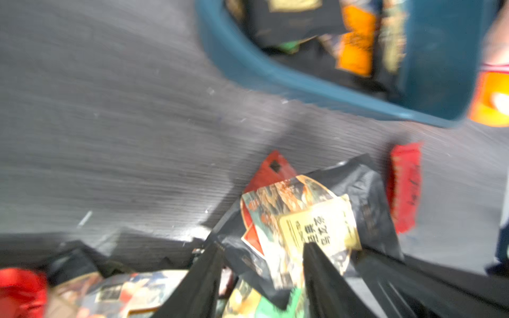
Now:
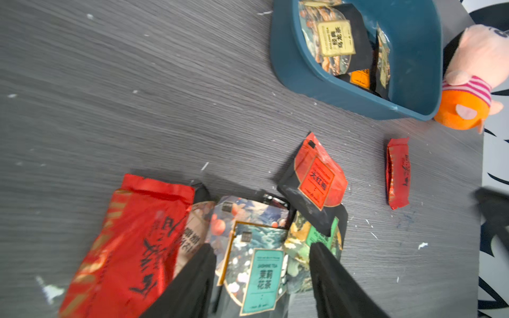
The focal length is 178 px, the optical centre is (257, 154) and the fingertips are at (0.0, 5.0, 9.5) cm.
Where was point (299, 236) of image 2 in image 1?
[244, 309]
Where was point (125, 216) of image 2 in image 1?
out of view
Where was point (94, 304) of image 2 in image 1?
out of view
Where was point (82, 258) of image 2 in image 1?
out of view
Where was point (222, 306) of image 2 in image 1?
out of view
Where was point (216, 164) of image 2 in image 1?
[107, 213]
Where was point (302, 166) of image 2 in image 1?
[253, 202]
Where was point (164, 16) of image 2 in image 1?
out of view
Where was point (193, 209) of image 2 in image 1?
[60, 293]
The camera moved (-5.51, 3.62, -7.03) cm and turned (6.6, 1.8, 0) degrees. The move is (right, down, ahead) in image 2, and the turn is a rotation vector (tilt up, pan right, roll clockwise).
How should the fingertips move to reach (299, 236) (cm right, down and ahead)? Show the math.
Match in image 1: (244, 309)
Lens distortion: small
Corrected for the turn = (244, 309) rotated by (-6.6, -1.8, 0) degrees = (236, 350)
Parallax in y = 350 - 236 = 114 px
Pixels from centre = 350 - 154 = 196 px
Depth = (focal length * move down - pixels from centre * move ahead) / parallax = (178 * 3.62 - 196 * (-7.03)) / 114 = (644.36 - (-1377.88)) / 114 = 2022.24 / 114 = 17.7 cm
Right of the camera ≈ 4.2 cm
Down from the camera ≈ 7.7 cm
Offset = (right, down, depth) - fingertips = (4.2, 7.7, 17.7) - (0.0, 5.0, 9.5) = (4.2, 2.7, 8.2) cm
Between the fingers? no
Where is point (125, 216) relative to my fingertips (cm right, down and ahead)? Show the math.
Match in image 1: out of view, so can't triangulate
Estimated depth ≈ 12.1 cm
Right of the camera ≈ -9.0 cm
Down from the camera ≈ 4.0 cm
Offset = (right, down, depth) - fingertips = (-9.0, 4.0, 12.1) - (0.0, 5.0, 9.5) = (-9.0, -1.0, 2.6) cm
Between the fingers? no
